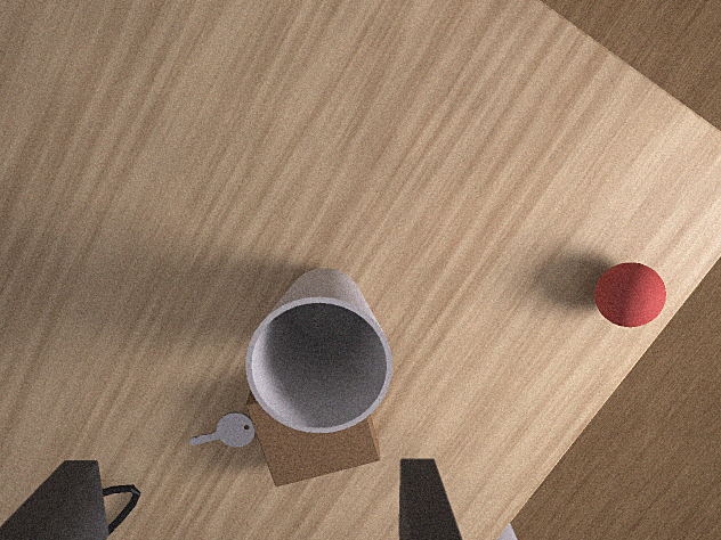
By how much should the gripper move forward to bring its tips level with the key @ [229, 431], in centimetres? 25.2 cm
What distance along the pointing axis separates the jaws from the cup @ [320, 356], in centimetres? 22.6 cm
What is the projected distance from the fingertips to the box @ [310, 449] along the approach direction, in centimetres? 22.7 cm
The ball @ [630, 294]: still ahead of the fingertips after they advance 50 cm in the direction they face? no
